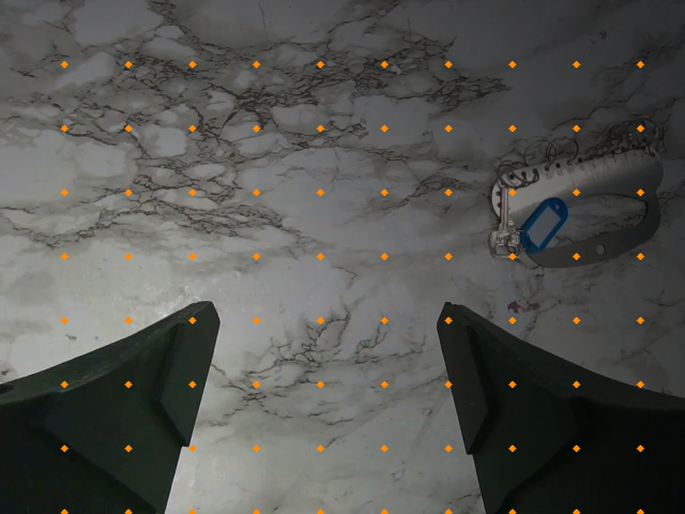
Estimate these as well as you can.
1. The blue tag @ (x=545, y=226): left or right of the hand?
right
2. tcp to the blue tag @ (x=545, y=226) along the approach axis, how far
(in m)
0.140 m
